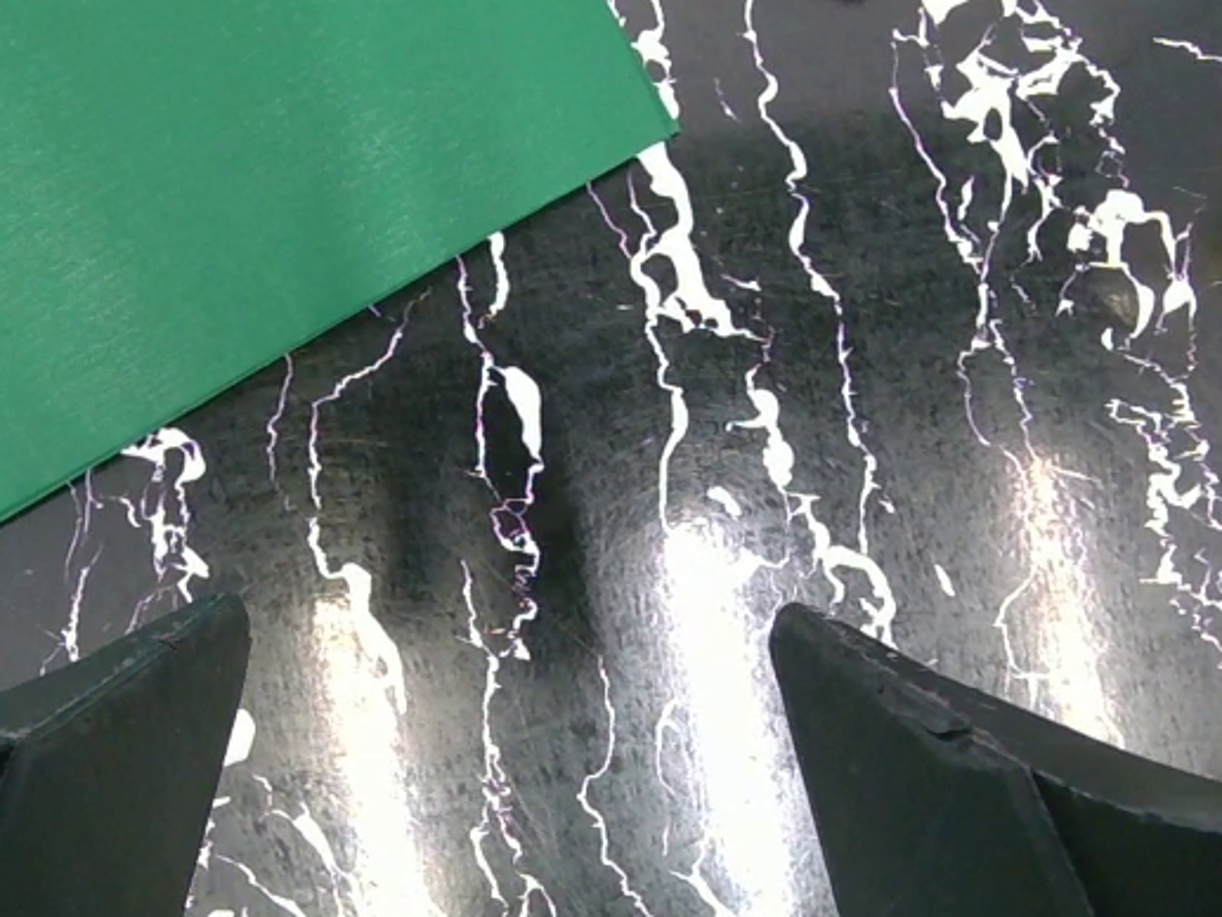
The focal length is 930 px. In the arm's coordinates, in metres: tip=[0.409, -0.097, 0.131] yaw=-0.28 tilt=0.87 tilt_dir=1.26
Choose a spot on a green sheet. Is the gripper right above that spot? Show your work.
Green sheet: pixel (86, 168)
Spot straight below the gripper: (503, 574)
Error right in the picture ≈ -0.118 m
Error up in the picture ≈ 0.113 m
Picture right, in the arm's axes = (cos(yaw), sin(yaw)) = (cos(-0.28), sin(-0.28)) = (0.961, -0.276)
Picture up, in the arm's axes = (-sin(yaw), cos(yaw)) = (0.276, 0.961)
Move = error right × picture right + error up × picture up = -0.118 × (0.961, -0.276) + 0.113 × (0.276, 0.961) = (-0.082, 0.141) m
New position = tip + move = (0.409, -0.097) + (-0.082, 0.141) = (0.327, 0.044) m
Length of the move = √((-0.082)² + 0.141²) = 0.163 m
Lined up (within 0.02 m)? 0.163 ≥ 0.02, so no
